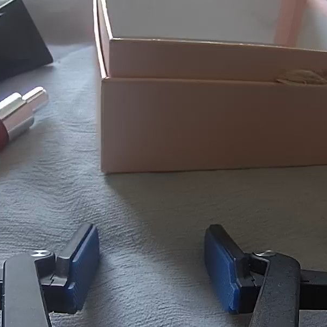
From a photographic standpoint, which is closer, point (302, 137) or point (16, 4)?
point (302, 137)

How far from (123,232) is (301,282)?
0.088 meters

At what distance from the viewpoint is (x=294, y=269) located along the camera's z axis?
0.097m

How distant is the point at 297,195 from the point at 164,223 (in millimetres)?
72

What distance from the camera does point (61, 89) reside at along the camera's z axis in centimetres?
26.4

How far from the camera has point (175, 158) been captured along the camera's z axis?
198mm

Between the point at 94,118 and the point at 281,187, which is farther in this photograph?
the point at 94,118

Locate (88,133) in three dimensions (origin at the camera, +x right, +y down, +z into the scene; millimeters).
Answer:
(-42, -16, 223)

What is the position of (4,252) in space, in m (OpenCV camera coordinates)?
(-0.062, 0.036, 0.148)

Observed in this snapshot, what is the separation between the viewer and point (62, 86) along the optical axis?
0.873 ft

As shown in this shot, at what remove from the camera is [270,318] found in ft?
0.249

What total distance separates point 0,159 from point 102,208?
65 millimetres

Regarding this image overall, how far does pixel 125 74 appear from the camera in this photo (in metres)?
0.170

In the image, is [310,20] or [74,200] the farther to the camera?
[310,20]

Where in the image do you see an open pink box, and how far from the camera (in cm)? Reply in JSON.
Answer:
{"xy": [256, 119], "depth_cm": 19.4}

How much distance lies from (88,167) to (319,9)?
258 mm

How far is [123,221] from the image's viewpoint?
6.69 inches

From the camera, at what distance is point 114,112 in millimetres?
179

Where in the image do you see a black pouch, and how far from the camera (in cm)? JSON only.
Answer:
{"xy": [3, 44], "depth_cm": 26.1}
